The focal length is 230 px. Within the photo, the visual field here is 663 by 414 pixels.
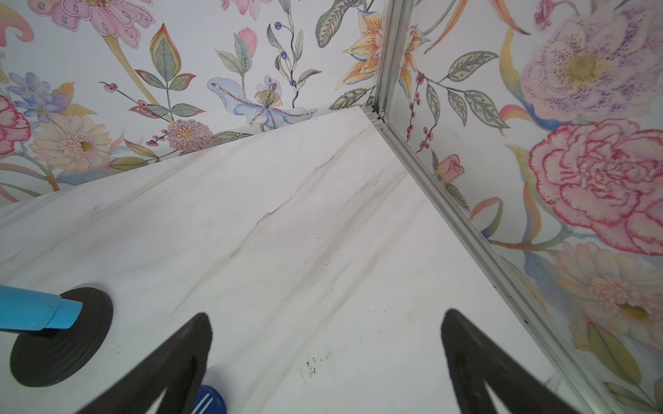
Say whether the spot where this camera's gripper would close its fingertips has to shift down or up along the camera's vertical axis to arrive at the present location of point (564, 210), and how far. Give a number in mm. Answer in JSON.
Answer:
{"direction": "up", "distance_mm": 36}

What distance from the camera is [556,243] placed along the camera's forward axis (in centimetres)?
32.1

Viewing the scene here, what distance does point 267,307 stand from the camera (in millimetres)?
337

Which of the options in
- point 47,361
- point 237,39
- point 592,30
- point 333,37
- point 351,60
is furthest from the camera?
point 351,60

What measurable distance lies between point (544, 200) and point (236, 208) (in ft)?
1.588

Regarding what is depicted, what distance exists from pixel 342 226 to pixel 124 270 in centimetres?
36.3

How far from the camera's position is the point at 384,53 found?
52.0 centimetres

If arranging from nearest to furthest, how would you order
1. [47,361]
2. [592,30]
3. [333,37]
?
[592,30] → [47,361] → [333,37]

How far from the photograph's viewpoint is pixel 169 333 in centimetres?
32.3

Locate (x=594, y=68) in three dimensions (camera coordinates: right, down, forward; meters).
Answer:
(0.289, -0.129, 0.247)

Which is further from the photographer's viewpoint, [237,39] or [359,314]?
[237,39]

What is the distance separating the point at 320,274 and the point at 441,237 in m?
0.211

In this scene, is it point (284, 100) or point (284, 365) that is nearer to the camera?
point (284, 365)

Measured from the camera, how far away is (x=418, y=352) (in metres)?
0.301

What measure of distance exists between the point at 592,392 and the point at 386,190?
34.9 cm

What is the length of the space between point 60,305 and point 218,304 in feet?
0.527

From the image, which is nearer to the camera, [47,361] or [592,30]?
[592,30]

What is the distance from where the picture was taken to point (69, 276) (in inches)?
14.68

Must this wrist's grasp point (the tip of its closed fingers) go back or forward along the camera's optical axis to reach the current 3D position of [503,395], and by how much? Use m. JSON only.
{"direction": "back", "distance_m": 0.033}

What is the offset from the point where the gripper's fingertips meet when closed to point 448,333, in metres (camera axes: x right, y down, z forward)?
(0.048, -0.002, -0.005)

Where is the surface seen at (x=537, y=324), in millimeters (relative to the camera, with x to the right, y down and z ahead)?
(308, 170, 334)

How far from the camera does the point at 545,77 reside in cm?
28.6

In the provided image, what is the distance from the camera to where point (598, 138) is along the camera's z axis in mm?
256

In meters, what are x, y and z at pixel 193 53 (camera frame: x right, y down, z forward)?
(-0.225, -0.235, 0.402)

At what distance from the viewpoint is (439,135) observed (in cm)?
47.4

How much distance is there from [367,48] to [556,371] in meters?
0.585

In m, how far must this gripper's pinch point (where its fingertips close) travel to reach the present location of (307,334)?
0.254
